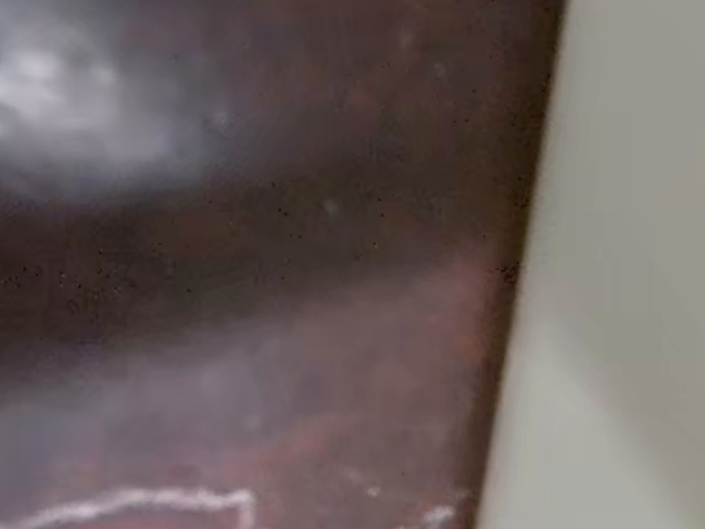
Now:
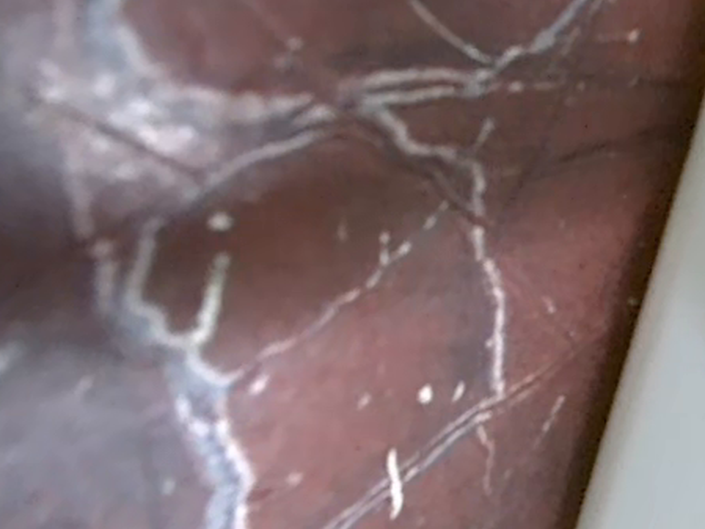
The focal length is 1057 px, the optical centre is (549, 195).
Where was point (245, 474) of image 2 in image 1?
out of view
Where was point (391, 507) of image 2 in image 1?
out of view
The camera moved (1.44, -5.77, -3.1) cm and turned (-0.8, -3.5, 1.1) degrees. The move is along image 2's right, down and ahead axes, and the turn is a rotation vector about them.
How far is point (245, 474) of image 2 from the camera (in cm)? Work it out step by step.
Match in image 1: out of view, so can't triangulate
Estimated depth ≈ 9.1 cm
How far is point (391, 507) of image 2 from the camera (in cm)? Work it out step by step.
Match in image 1: out of view, so can't triangulate
Estimated depth ≈ 10.9 cm
